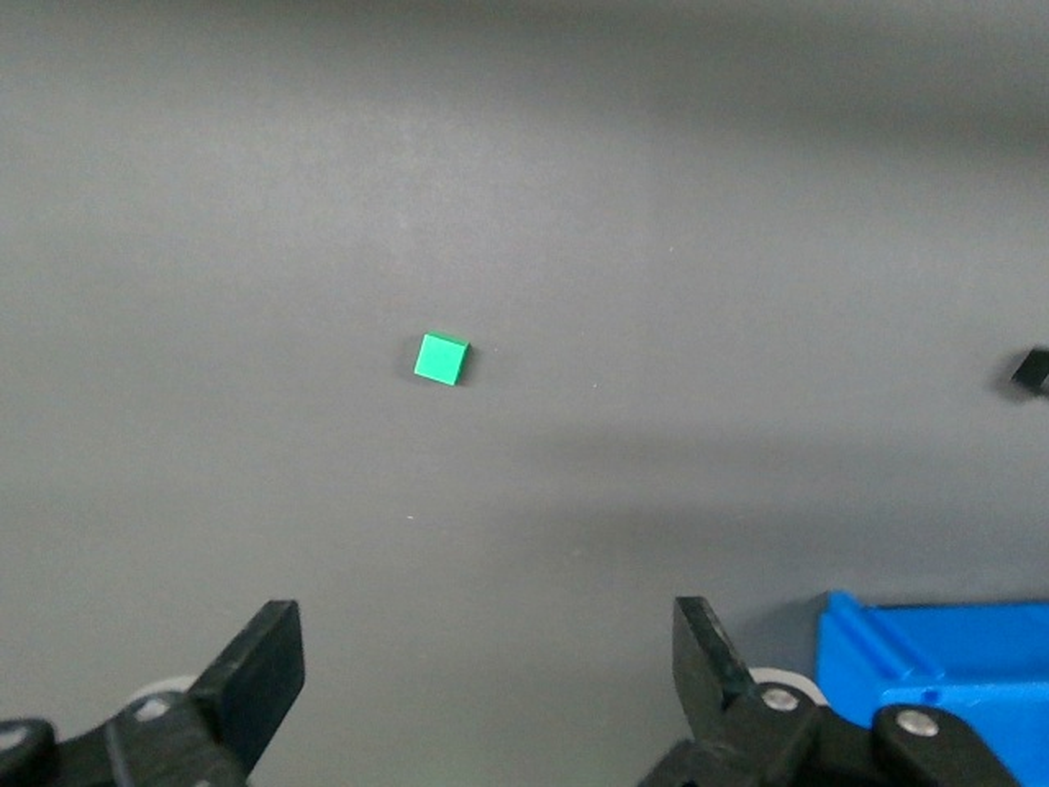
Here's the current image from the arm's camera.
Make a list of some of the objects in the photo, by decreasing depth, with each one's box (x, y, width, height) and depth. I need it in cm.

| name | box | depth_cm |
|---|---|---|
| green cube | [415, 333, 54, 52] | 56.2 |
| blue plastic bin | [816, 592, 233, 195] | 51.2 |

